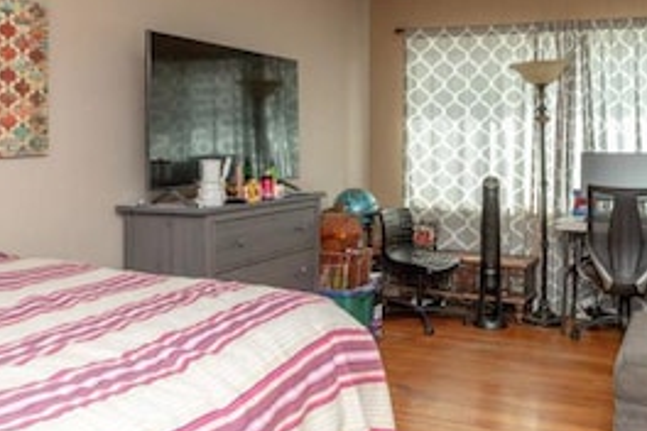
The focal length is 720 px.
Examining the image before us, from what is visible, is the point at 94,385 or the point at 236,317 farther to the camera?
the point at 236,317

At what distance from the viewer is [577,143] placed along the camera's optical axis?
195 inches

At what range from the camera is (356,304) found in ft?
14.2

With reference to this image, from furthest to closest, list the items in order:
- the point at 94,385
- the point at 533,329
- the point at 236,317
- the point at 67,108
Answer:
the point at 533,329
the point at 67,108
the point at 236,317
the point at 94,385

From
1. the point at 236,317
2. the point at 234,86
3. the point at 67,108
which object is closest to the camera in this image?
the point at 236,317

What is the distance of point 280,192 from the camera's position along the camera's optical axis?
402cm

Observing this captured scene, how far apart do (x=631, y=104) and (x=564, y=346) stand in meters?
1.74

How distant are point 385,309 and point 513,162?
1434mm

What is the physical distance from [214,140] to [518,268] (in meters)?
2.37

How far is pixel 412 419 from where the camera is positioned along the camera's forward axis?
10.9 feet

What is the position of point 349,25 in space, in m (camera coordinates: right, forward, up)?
(0.21, 5.43, 1.49)

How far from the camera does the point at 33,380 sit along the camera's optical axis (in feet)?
4.92

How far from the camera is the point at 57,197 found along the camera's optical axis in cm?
318

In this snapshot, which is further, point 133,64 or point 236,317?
point 133,64

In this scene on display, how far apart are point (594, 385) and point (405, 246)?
1.91 m

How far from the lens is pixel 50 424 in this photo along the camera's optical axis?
134 cm

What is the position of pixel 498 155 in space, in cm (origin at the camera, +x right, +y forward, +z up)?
(133, 523, 46)

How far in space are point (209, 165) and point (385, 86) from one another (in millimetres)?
2507

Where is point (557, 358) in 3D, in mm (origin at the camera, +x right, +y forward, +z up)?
(1375, 4155, -819)

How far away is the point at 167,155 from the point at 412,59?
8.85ft

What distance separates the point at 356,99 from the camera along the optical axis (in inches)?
220

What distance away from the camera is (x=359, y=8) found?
556cm

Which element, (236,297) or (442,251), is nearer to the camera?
(236,297)
